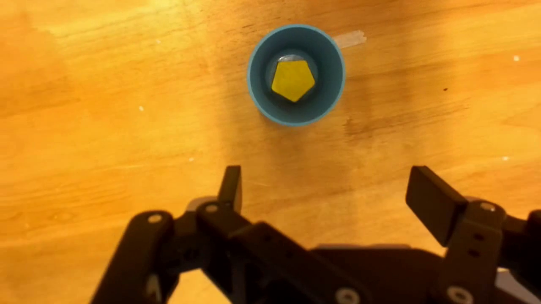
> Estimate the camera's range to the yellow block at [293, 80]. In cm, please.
31.9
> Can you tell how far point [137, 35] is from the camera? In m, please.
0.324
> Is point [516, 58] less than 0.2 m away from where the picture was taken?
no
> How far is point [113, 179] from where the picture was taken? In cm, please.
36.1
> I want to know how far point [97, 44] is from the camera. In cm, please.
32.8
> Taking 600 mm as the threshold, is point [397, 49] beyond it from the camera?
no
